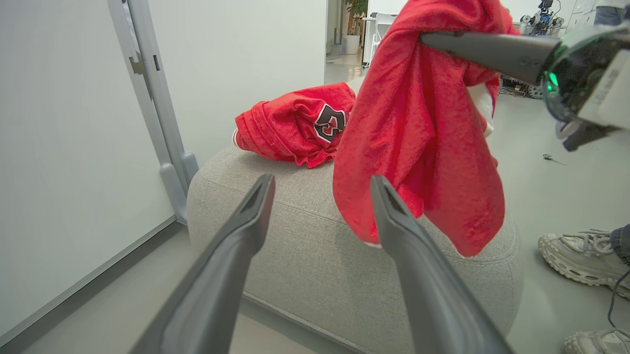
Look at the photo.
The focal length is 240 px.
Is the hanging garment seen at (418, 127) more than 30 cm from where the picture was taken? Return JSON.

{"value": false}

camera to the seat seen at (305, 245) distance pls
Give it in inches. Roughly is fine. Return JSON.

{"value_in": 13}

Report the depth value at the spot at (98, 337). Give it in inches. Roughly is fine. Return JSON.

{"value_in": 17}

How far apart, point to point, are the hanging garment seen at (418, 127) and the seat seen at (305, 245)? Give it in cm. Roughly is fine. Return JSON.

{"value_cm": 21}

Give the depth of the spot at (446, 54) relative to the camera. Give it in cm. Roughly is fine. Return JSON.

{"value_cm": 17}

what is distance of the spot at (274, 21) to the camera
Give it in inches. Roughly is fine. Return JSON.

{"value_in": 33}

